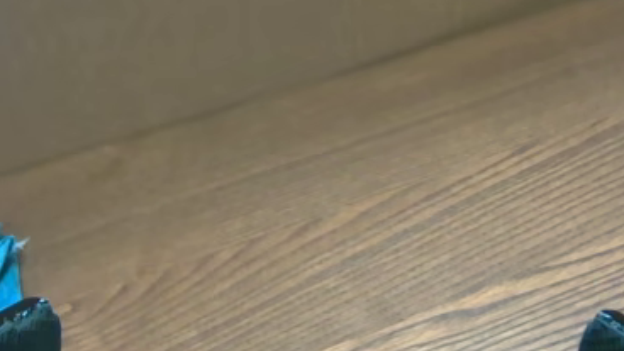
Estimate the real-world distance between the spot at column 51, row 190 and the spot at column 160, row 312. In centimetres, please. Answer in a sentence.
The spot at column 160, row 312 lies at a distance from the spot at column 51, row 190 of about 24.3 centimeters.
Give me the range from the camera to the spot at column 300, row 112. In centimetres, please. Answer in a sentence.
The picture puts the spot at column 300, row 112 at a depth of 57.6 centimeters.
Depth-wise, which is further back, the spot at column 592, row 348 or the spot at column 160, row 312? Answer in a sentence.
Of the spot at column 592, row 348 and the spot at column 160, row 312, the one sitting further away is the spot at column 160, row 312.
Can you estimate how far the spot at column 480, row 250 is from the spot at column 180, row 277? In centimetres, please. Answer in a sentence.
The spot at column 180, row 277 and the spot at column 480, row 250 are 20.5 centimeters apart.
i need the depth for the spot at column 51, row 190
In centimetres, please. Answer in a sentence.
The camera is separated from the spot at column 51, row 190 by 54.1 centimeters.
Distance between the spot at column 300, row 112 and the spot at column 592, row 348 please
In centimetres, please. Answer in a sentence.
The estimated distance from the spot at column 592, row 348 to the spot at column 300, row 112 is 49.5 centimeters.
